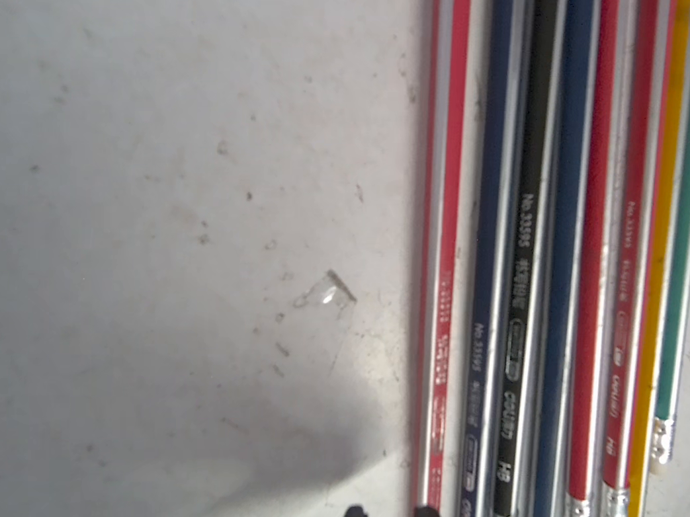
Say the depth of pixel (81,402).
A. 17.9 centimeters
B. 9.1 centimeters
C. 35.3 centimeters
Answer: B
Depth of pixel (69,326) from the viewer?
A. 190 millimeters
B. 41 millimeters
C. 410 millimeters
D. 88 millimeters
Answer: D
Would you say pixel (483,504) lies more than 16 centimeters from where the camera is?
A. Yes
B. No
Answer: B
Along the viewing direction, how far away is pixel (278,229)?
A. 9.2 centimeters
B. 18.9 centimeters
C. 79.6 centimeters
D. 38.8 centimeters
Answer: A
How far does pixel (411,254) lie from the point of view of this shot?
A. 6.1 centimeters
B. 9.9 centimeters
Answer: B
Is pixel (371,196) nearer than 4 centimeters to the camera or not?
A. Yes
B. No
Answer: B
